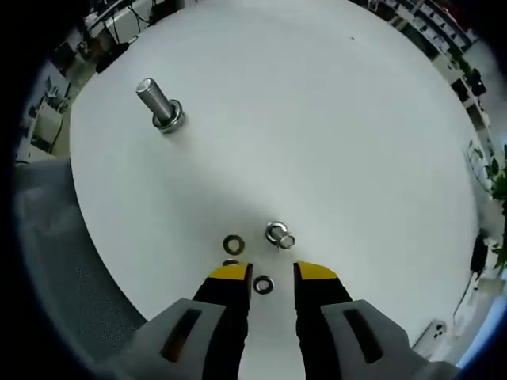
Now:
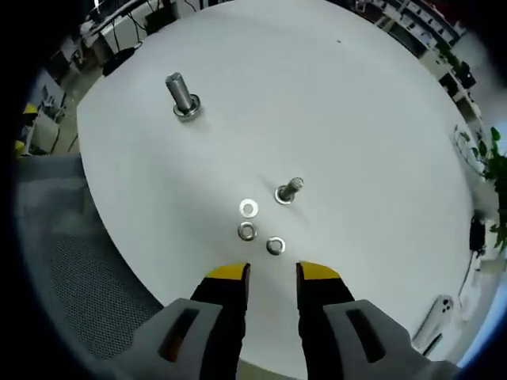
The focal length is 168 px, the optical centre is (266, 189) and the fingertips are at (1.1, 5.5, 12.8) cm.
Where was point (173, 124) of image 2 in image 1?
[154, 135]
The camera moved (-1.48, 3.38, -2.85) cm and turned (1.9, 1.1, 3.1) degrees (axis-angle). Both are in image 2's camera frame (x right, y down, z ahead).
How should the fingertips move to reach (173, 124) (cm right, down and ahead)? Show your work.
Same point in image 1: (154, 135)
Lens distortion: too large to triangulate
Depth by eye: about 18.6 cm
Right of the camera: about -12.3 cm
Down from the camera: about -8.6 cm
From the fingertips = (right, down, depth) - fingertips = (-12.3, -8.6, 18.6) - (1.1, 5.5, 12.8) = (-13.4, -14.1, 5.8) cm
Between the fingers? no
